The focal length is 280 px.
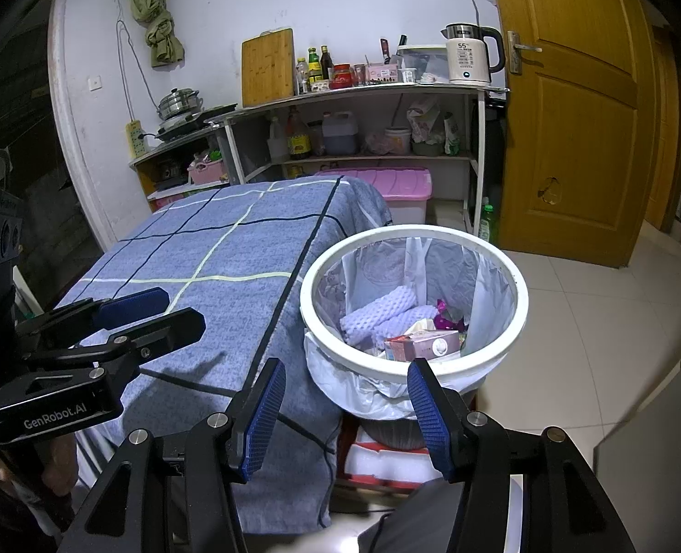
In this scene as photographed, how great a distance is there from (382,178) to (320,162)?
1.361 ft

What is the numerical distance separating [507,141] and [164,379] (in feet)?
3.952

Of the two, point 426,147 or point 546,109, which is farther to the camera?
point 426,147

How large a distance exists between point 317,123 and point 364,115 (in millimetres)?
235

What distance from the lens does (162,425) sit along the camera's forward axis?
7.02 inches

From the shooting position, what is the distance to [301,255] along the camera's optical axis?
35.1 cm

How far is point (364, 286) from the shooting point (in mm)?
395

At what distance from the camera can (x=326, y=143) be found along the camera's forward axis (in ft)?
4.106

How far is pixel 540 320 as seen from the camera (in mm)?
807

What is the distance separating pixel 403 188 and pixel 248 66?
43.29 inches

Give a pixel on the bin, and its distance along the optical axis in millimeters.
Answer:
[523,303], 228 millimeters

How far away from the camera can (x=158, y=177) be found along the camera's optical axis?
134.8 centimetres

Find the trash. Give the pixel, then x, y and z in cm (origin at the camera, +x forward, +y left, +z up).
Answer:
(420, 342), at (23.3, -6.9, -5.7)

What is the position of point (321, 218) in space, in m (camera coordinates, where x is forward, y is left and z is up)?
(0.430, 0.029, 0.090)

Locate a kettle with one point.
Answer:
(470, 53)

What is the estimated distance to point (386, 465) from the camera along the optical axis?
0.363 m

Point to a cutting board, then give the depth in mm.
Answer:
(267,67), 1137 mm

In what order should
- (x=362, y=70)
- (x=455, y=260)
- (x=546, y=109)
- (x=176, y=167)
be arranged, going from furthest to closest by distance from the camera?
1. (x=176, y=167)
2. (x=362, y=70)
3. (x=546, y=109)
4. (x=455, y=260)

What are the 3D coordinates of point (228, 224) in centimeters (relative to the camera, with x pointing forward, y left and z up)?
(48.0, 20.3, 9.6)

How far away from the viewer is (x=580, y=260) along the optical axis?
993 mm

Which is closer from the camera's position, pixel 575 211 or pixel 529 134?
pixel 529 134
